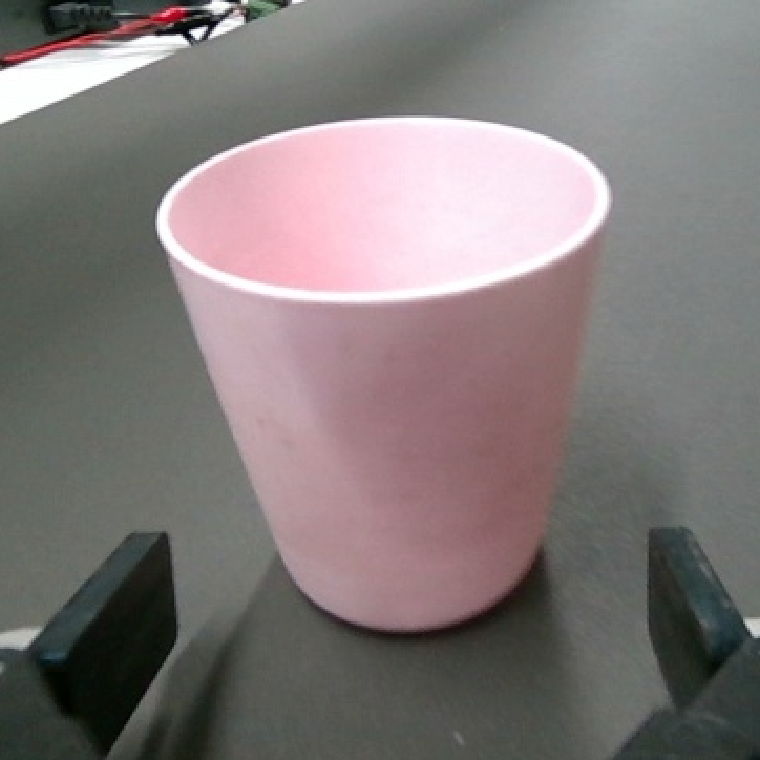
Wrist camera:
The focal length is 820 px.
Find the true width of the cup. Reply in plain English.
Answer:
A grasp on the cup requires a jaw opening of about 6.4 cm.
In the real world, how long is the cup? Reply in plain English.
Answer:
The length of the cup is about 9.8 cm.
